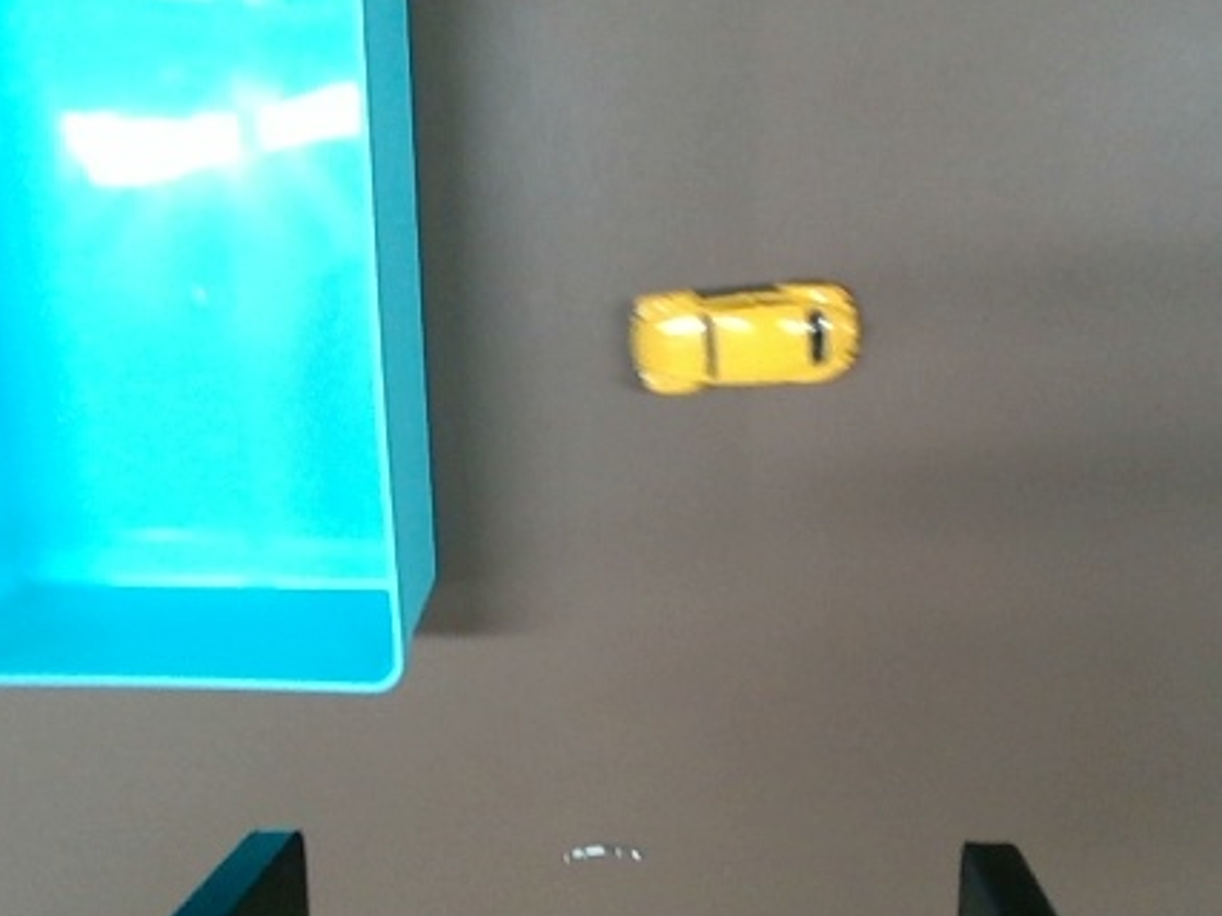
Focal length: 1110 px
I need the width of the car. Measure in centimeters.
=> 4.6 cm
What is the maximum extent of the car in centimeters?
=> 11.1 cm
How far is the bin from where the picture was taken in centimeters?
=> 49.0 cm
